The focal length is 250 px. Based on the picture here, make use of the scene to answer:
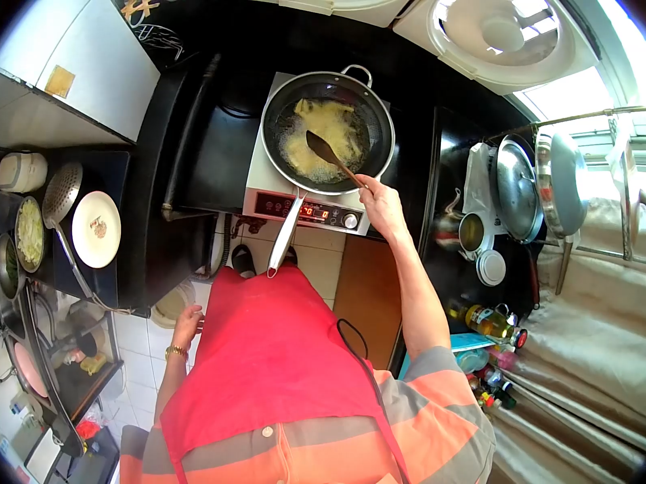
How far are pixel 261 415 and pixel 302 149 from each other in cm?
57.5

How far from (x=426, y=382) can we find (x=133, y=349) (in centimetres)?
185.8

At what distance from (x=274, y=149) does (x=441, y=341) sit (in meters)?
0.57

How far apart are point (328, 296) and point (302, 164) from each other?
1118mm

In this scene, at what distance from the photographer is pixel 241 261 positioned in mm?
1343

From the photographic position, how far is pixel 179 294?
1114 millimetres

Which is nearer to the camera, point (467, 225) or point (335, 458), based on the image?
point (335, 458)

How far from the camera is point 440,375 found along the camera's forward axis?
277 millimetres

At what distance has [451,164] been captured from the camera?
0.74 meters

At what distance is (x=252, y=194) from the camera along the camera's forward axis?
0.62 meters

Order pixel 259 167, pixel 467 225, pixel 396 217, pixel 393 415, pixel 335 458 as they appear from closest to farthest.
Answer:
pixel 335 458 < pixel 393 415 < pixel 396 217 < pixel 259 167 < pixel 467 225

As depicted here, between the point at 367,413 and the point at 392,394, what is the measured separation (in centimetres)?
6.0

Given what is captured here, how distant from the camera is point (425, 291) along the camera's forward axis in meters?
0.42

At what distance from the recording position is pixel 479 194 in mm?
684

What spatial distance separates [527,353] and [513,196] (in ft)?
1.79

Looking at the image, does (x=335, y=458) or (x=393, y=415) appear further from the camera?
(x=393, y=415)

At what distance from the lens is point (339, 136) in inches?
24.63

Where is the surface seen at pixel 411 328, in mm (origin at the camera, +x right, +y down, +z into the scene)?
(165, 160, 421)

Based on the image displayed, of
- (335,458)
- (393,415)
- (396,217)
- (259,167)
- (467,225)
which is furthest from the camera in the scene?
(467,225)

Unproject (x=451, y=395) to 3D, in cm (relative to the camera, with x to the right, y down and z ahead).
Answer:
(16.0, 19.0, 23.5)

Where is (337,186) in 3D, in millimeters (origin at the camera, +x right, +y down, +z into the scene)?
(37, -145, 640)

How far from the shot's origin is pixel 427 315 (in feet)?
1.34

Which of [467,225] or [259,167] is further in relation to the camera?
[467,225]
